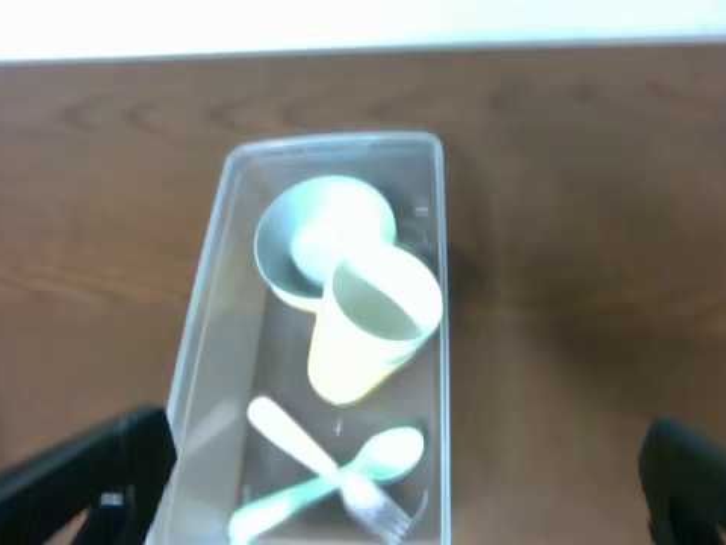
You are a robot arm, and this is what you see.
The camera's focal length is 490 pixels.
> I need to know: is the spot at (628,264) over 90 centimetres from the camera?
no
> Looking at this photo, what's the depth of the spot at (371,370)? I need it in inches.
Its depth is about 12.9 inches.
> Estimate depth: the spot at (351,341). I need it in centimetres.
30.1 centimetres or so.
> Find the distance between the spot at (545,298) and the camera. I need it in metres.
Approximately 0.419 metres.
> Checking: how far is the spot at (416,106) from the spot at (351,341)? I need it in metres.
0.345 metres
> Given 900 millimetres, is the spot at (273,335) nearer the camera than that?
yes
